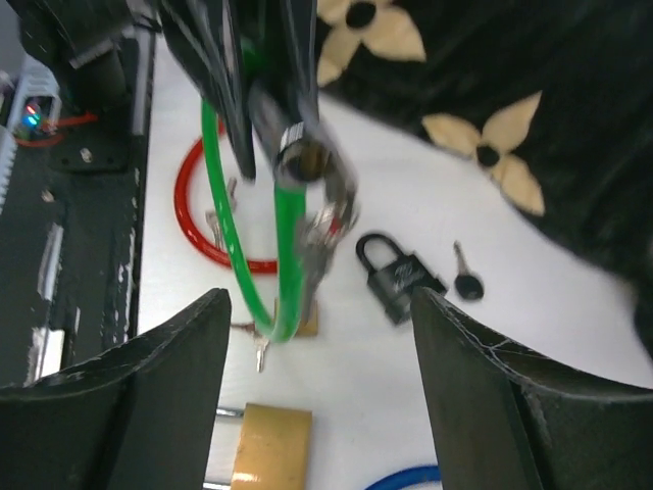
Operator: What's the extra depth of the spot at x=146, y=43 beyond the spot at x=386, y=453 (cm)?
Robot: Subtracting the depth of the spot at x=386, y=453 from that of the spot at x=146, y=43 gives 18.6 cm.
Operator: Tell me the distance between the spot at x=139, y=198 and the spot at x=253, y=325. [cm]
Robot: Between the spot at x=139, y=198 and the spot at x=253, y=325, the distance is 17.0 cm.
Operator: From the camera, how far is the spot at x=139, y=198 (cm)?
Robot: The spot at x=139, y=198 appears at a camera distance of 41.9 cm.
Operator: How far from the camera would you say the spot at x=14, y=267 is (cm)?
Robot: The spot at x=14, y=267 appears at a camera distance of 36.4 cm.
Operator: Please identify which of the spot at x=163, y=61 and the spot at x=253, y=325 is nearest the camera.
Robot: Of the spot at x=163, y=61 and the spot at x=253, y=325, the shallower in depth is the spot at x=253, y=325.
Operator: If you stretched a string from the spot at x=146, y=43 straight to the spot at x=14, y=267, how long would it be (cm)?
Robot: As the crow flies, the spot at x=146, y=43 to the spot at x=14, y=267 is 30.5 cm.
